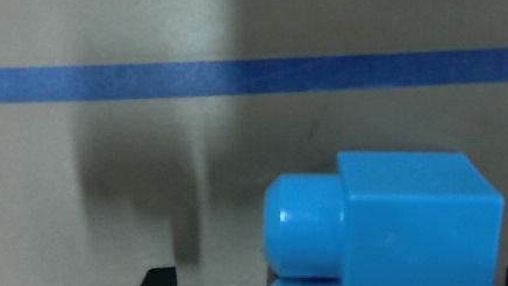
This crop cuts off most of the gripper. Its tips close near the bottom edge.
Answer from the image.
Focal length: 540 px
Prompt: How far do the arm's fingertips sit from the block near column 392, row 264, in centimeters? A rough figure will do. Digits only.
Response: 4

